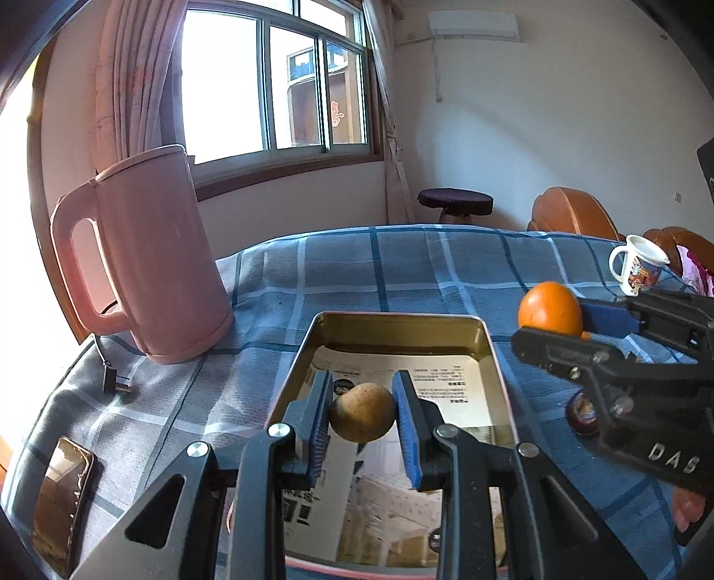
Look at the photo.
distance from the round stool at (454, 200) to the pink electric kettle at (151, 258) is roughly 2048 mm
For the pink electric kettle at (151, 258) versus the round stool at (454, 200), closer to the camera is the pink electric kettle.
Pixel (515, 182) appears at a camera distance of 1986 mm.
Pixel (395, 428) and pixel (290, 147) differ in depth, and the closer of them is pixel (395, 428).
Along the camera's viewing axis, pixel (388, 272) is 362 mm out.
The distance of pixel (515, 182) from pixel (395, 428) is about 2563 mm.
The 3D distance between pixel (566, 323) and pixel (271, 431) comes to 126 mm.
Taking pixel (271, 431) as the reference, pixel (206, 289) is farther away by 200 mm.
